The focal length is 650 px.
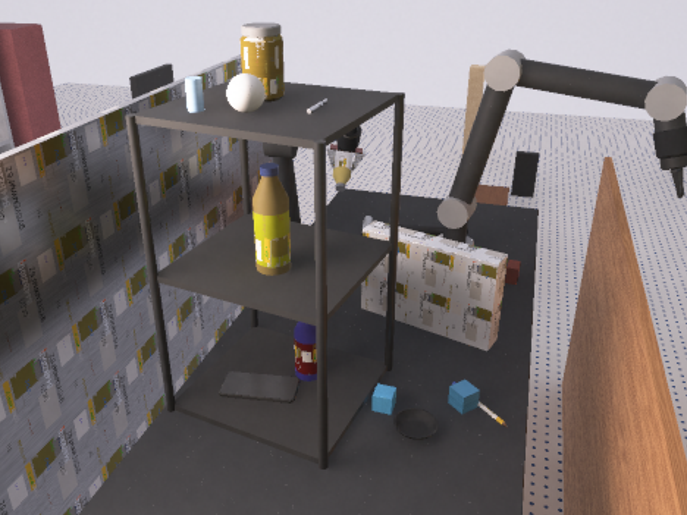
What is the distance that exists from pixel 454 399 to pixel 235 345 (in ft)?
1.527

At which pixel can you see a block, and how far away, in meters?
(383, 399), 1.191 meters

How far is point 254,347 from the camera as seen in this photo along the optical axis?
1.365 metres

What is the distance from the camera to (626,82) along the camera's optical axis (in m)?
1.453

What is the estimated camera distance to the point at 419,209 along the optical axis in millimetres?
2058

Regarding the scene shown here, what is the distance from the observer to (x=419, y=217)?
1.997m

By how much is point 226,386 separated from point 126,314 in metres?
0.342

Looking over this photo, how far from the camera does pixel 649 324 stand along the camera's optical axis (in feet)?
3.753

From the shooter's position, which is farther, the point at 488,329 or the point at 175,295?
the point at 175,295

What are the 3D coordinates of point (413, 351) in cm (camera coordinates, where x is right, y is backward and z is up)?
(14.6, -137.9, -19.7)

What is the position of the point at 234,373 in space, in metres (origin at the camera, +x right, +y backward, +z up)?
(-0.215, -1.271, -0.228)

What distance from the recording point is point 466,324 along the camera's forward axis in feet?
4.542

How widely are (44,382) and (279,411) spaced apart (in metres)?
0.442

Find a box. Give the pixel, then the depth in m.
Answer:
(439,286), 1.383 m

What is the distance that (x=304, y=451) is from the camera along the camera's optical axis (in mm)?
1101

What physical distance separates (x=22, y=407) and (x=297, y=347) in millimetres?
505

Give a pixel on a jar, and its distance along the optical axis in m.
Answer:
[264, 56], 0.978 m

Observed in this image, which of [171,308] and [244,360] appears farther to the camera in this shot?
[171,308]

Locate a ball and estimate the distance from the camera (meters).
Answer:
[245, 93], 0.922 meters

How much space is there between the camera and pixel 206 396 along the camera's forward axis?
122.0 cm

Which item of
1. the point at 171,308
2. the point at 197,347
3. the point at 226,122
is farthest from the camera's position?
the point at 197,347
